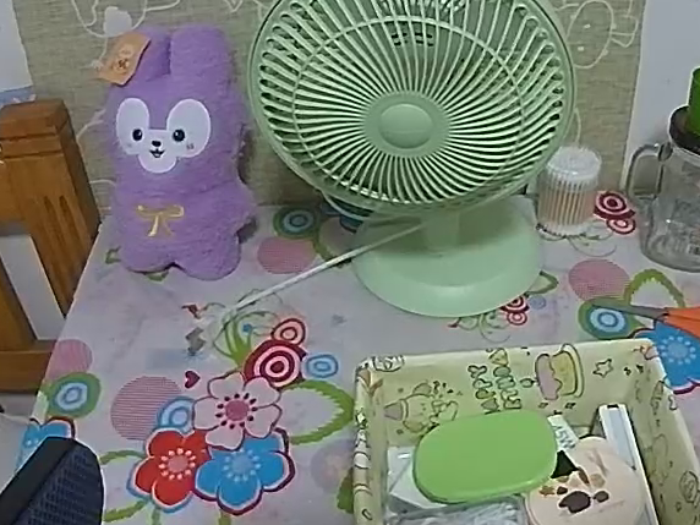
If I'm facing the camera, should I look to my right or left of the green desk fan at pixel (x=410, y=77) to find the purple plush bunny at pixel (x=186, y=204)?
(A) left
(B) right

(B) right

Which is safer from a crop that removes the bottom part of the photo, the purple plush bunny at pixel (x=186, y=204) or the green desk fan at pixel (x=410, y=77)?
(A) the purple plush bunny
(B) the green desk fan

(B) the green desk fan

Turn the image a quarter turn anticlockwise: which of the purple plush bunny at pixel (x=186, y=204) or the green desk fan at pixel (x=410, y=77) is then nearer the left-hand edge?
(A) the green desk fan
(B) the purple plush bunny

(A) the green desk fan

In a horizontally flipped copy of this photo, which side would the green desk fan at pixel (x=410, y=77) be on compared with the purple plush bunny at pixel (x=186, y=204), left or right?
(A) left
(B) right

(A) left

